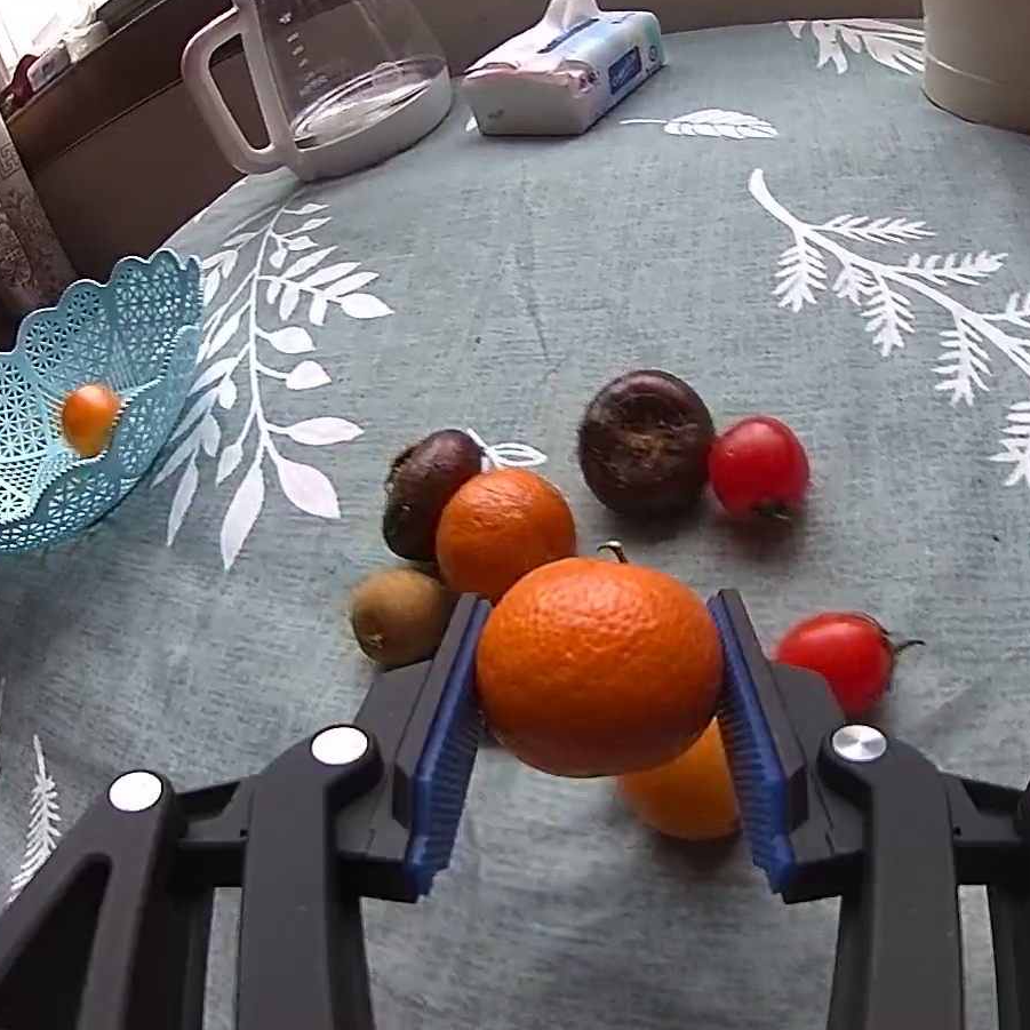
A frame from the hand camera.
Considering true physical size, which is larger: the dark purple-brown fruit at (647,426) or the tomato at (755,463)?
The dark purple-brown fruit.

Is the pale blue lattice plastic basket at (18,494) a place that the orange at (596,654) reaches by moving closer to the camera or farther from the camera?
Farther.

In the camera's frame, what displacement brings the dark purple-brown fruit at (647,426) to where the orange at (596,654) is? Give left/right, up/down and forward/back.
Left 1.4 centimeters, then down 3.2 centimeters, then back 11.1 centimeters.

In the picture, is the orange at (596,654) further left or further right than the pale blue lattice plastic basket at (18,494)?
Right.

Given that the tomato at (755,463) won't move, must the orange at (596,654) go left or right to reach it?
Right.

